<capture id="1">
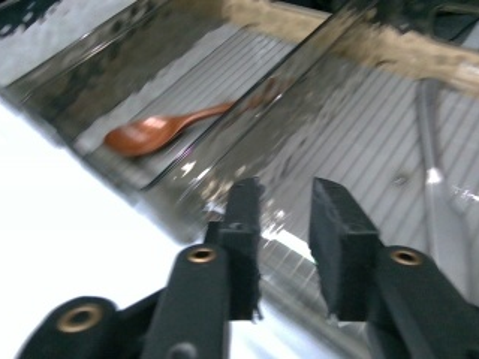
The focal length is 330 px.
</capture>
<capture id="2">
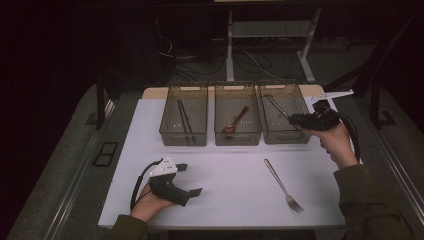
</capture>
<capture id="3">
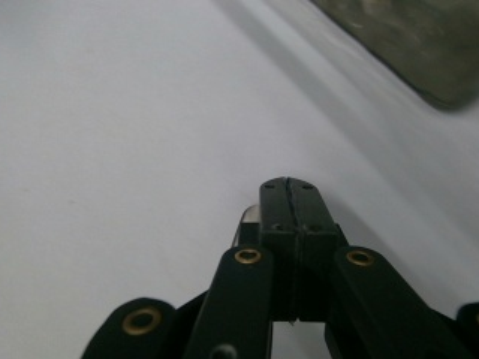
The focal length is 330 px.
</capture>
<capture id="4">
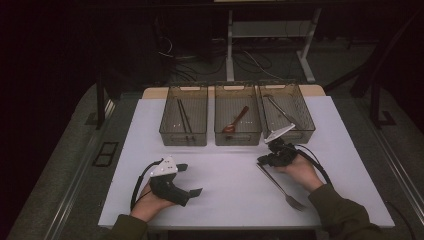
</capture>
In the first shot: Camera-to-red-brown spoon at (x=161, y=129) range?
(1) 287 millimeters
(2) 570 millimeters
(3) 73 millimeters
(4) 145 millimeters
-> 1
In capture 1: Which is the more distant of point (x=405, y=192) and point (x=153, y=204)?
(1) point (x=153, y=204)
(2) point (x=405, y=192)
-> 2
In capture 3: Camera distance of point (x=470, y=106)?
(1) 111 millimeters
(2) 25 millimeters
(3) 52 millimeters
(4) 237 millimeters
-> 1
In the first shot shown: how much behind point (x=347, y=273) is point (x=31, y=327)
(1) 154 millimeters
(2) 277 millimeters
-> 1
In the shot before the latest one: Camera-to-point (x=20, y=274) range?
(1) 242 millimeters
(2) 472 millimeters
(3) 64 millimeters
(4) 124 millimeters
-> 4
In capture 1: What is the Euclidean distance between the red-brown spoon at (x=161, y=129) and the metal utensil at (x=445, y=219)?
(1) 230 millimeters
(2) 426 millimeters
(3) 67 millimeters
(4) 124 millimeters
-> 1
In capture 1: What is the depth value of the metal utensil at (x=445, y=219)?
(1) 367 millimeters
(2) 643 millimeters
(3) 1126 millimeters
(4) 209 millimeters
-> 4
